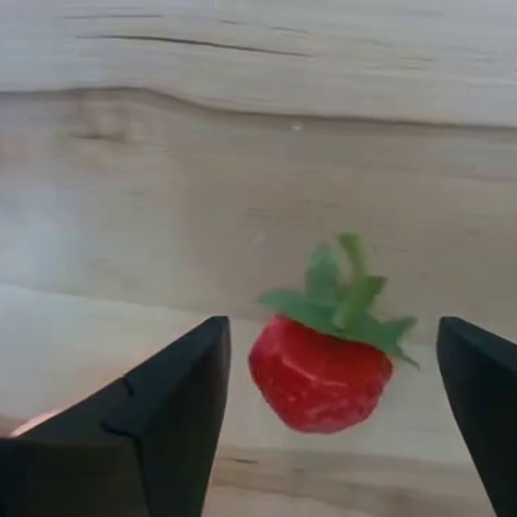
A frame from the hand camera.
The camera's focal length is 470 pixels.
shift to point the fingers at the red strawberry @ <319, 376> = 0.2 inches to the left / 0.4 inches down
the red strawberry @ <319, 376> depth value = 4.4 inches
